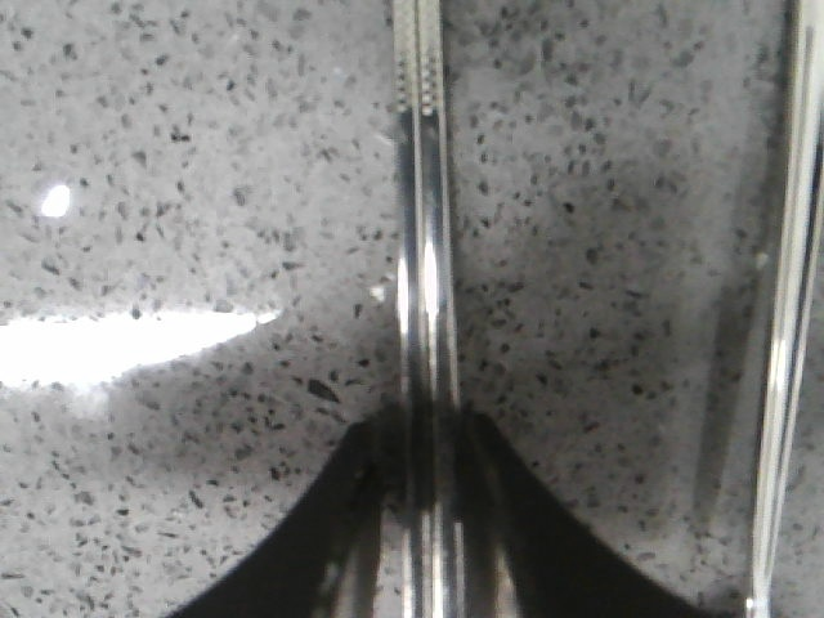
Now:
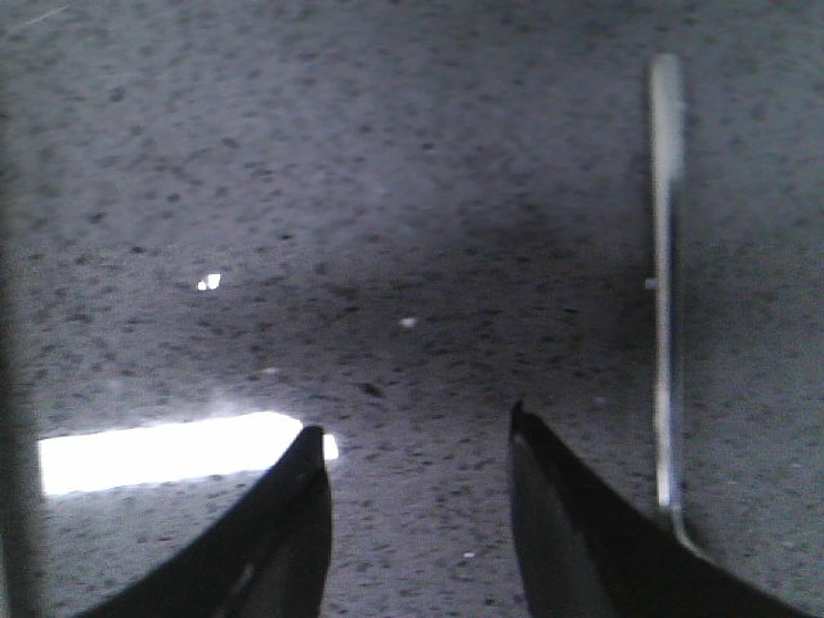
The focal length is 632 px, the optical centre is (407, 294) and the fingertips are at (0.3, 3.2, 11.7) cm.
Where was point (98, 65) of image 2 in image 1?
out of view
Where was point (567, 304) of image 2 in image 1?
[631, 283]
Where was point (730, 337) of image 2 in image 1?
out of view
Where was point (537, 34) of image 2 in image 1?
out of view
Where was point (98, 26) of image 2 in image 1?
out of view
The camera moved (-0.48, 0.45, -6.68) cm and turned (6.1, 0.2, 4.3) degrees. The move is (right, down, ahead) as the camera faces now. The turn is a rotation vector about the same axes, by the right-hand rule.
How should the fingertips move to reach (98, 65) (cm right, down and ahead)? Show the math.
Match in image 1: out of view, so can't triangulate
Estimated depth ≈ 17.6 cm
Right of the camera = (x - centre x) · depth / focal length = (98 - 407) · 17.6 / 632 = -8.6 cm
Down from the camera = (y - centre y) · depth / focal length = (65 - 294) · 17.6 / 632 = -6.4 cm
Offset = (right, down, depth) - fingertips = (-8.6, -6.4, 17.6) - (0.3, 3.2, 11.7) = (-8.9, -9.6, 5.9) cm
Would closing now pinch that exact spot? no
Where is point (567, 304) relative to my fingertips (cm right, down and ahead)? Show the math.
Match in image 1: (631, 283)
Lens distortion: small
With the camera's turn undone = (631, 283) rotated by (-6.1, -0.2, -4.3) degrees = (630, 334)
Disparity in x = 630 - 567 = 63 px
Pixels from centre = 630 - 407 = 223 px
Depth = (focal length · move right - pixels from centre · move ahead) / disparity = (632 · (-0.48) - 223 · (-6.68)) / 63 = (-303.36 - (-1489.64)) / 63 = 1186.28 / 63 = 18.8 cm
Right of the camera = (x - centre x) · depth / focal length = (567 - 407) · 18.8 / 632 = 4.8 cm
Down from the camera = (y - centre y) · depth / focal length = (304 - 294) · 18.8 / 632 = 0.3 cm
Offset = (right, down, depth) - fingertips = (4.8, 0.3, 18.8) - (0.3, 3.2, 11.7) = (4.5, -2.9, 7.1) cm
Would closing now pinch that exact spot? no
